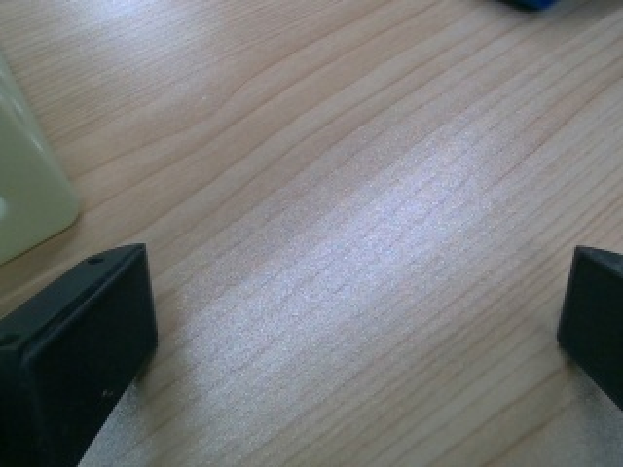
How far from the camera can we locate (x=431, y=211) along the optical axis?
112mm

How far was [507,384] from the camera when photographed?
0.092m

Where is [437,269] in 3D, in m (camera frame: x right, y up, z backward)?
(0.031, -0.009, -0.104)

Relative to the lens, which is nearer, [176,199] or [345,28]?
[176,199]

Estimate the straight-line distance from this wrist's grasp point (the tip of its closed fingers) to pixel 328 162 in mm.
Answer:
28

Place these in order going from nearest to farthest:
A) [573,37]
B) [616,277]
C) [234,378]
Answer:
[616,277] → [234,378] → [573,37]

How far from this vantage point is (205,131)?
12.4 centimetres

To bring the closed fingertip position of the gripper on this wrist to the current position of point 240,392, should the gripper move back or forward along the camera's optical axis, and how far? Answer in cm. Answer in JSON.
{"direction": "back", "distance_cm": 2.1}

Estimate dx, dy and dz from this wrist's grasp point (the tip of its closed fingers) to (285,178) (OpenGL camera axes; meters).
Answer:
(-0.019, 0.022, -0.004)

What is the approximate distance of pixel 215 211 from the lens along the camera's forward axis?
11.2 cm

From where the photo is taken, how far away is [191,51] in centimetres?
14.0

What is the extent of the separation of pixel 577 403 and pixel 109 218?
4.71 inches

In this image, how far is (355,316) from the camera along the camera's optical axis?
9.9 cm

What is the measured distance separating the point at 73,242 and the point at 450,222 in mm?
98

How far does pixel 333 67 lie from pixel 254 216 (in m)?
0.060

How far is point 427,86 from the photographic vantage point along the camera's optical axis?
0.132m

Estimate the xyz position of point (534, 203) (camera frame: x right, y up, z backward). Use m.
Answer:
(0.060, 0.008, -0.112)

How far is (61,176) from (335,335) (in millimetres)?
75

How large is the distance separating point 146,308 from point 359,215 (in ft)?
0.186

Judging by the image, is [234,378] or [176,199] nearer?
[234,378]

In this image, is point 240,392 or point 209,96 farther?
point 209,96

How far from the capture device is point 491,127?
12.4cm

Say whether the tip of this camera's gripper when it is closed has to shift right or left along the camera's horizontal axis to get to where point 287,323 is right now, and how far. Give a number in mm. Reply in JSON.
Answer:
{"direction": "left", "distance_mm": 18}

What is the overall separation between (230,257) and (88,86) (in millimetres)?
78

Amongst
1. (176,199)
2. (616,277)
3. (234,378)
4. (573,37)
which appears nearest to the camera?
(616,277)

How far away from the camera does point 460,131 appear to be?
0.124 meters

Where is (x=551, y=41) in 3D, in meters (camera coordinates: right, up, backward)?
(0.081, 0.065, -0.140)
